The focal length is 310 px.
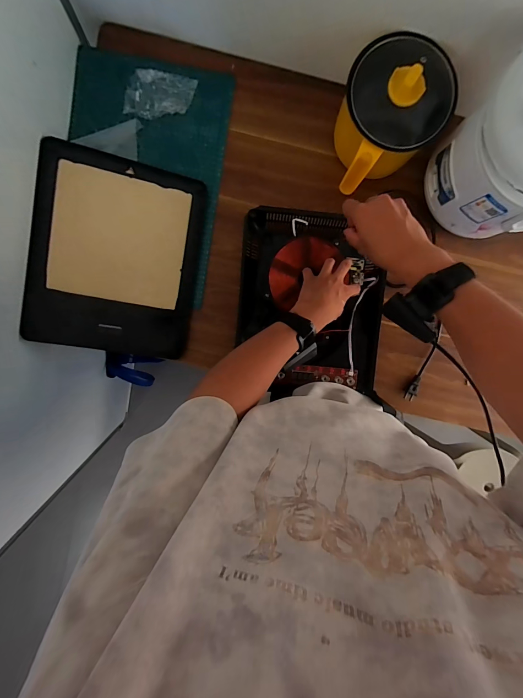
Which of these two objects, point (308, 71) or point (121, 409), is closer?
point (308, 71)

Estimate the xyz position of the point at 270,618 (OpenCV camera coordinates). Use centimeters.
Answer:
(0.5, 15.1, 17.2)

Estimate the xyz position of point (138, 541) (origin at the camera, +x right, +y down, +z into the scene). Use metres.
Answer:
(-0.083, 0.130, 0.209)

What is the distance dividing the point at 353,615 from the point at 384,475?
0.140 m

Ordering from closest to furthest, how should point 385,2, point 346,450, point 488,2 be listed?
point 346,450
point 488,2
point 385,2

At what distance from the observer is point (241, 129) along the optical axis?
608mm

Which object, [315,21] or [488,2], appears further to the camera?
[315,21]

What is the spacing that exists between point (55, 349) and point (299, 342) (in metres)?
0.600

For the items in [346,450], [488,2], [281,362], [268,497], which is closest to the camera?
[268,497]

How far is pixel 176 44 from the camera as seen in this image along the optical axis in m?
0.604

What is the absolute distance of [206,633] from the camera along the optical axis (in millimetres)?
167

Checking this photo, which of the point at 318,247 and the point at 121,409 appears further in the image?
the point at 121,409

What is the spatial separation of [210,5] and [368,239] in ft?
1.802

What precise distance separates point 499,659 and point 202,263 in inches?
24.52

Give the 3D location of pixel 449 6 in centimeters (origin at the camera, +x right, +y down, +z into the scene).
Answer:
(30.5, -55.5, 50.0)

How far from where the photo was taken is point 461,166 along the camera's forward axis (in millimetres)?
496

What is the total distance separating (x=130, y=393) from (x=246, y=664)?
142.3cm

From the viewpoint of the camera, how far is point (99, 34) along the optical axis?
60.2 centimetres

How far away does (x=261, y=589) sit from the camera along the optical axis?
7.40 inches

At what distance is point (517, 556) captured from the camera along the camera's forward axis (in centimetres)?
21.4

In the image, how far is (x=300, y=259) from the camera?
0.580 m

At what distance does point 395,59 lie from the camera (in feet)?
1.709

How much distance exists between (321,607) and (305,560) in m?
0.027
